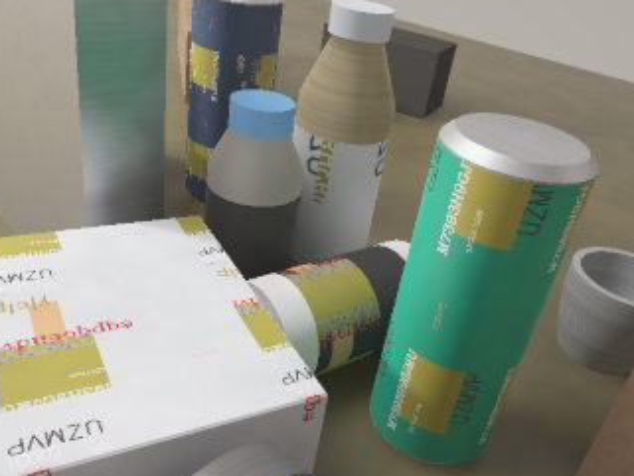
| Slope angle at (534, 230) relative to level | 90 degrees |
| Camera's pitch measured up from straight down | 61 degrees |
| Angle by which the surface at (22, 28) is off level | 90 degrees |
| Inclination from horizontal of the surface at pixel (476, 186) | 90 degrees |
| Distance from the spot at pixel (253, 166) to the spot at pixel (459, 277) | 0.12 m |
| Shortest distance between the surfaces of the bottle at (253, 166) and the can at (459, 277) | 0.08 m |
